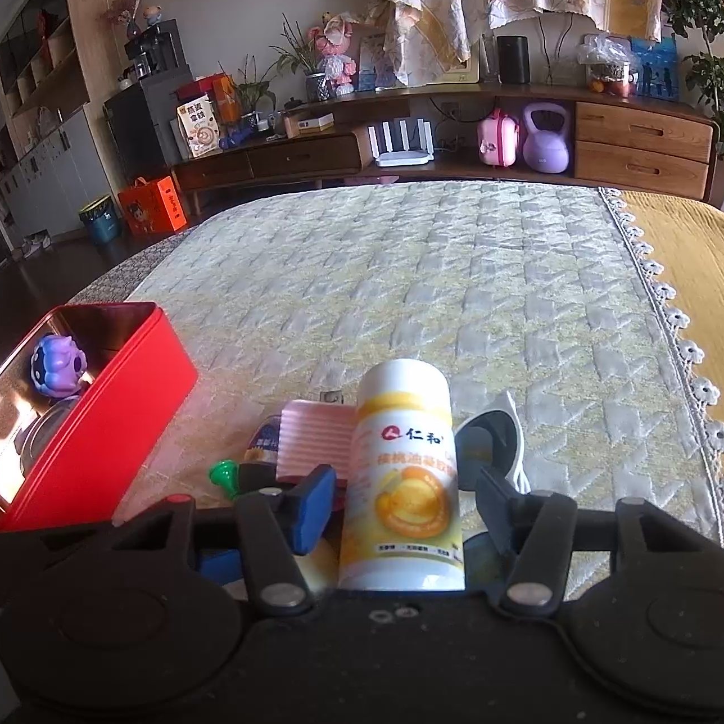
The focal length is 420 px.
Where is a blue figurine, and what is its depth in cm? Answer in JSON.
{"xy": [58, 365], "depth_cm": 24.2}
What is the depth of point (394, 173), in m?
1.535
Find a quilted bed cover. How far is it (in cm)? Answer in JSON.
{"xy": [533, 291], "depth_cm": 29.2}
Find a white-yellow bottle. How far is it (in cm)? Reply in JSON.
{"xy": [402, 539], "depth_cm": 13.0}
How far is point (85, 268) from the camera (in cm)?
192.4
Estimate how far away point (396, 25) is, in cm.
119.2
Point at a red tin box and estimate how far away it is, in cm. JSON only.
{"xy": [143, 375], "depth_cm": 21.9}
